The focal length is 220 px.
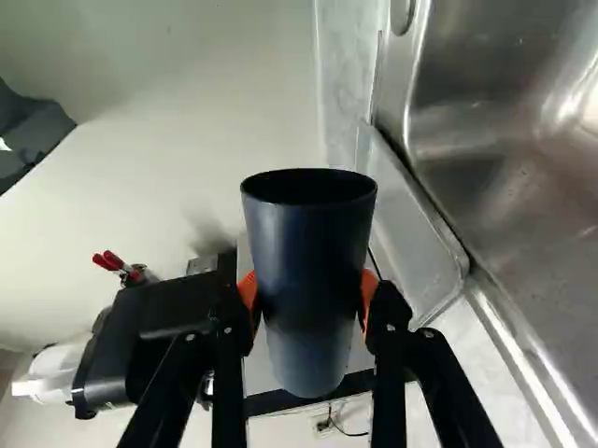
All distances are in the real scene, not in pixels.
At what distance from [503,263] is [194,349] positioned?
0.271m

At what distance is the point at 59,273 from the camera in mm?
676

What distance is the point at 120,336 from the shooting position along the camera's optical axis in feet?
1.494

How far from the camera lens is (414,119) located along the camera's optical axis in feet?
0.989

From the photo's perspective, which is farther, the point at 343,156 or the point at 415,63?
the point at 343,156

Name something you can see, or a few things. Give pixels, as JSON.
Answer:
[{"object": "dark cup", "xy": [305, 225]}]

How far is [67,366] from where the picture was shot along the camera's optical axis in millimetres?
549

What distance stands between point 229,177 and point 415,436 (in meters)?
0.713

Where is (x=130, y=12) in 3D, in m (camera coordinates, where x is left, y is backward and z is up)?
(0.242, -0.291, 0.301)

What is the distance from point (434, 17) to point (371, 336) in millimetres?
317

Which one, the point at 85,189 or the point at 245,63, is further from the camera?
the point at 85,189

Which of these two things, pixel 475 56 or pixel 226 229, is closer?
pixel 475 56

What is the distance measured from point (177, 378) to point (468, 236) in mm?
279

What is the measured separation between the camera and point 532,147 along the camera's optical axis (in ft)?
0.933

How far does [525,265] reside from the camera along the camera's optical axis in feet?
0.694

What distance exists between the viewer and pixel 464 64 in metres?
0.259

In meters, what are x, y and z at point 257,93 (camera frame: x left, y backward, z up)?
(0.089, -0.396, 0.248)

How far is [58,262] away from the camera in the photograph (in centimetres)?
63.9
